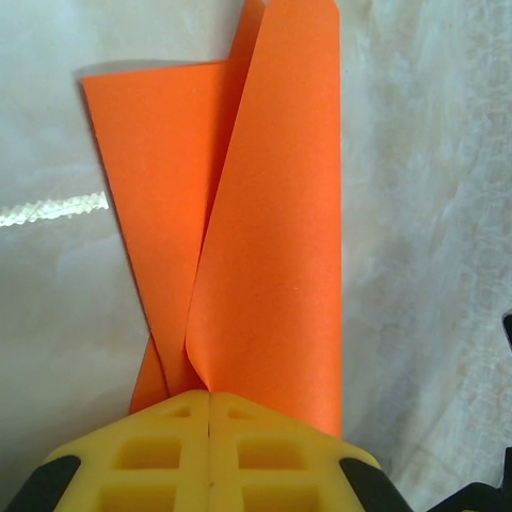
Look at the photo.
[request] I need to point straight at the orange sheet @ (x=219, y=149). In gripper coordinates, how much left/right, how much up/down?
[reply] right by 0.1 inches, up by 2.1 inches
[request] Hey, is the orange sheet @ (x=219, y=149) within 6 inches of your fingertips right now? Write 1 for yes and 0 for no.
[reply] 1
